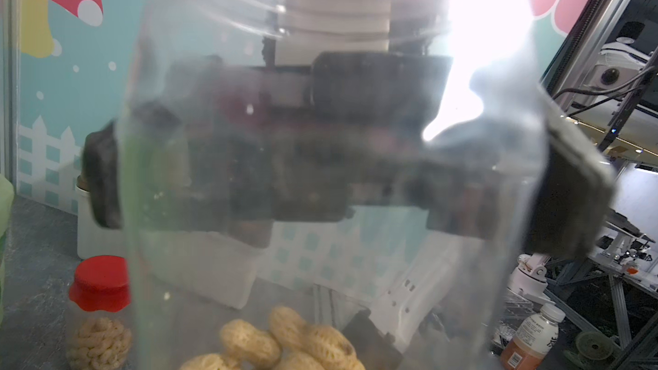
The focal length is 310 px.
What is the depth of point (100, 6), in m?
0.581
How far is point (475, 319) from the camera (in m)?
0.062
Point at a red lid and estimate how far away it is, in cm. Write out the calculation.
Pixel: (100, 288)
Endpoints: (99, 256), (99, 310)
Size in the image = 310 − 256 = 54 px
Physical size ≈ 6.2 cm
Depth = focal length × physical size ÷ size in the image = 310 × 6.2 ÷ 54 = 35.6 cm
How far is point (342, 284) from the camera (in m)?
0.055
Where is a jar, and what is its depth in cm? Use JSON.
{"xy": [97, 324], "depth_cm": 34.9}
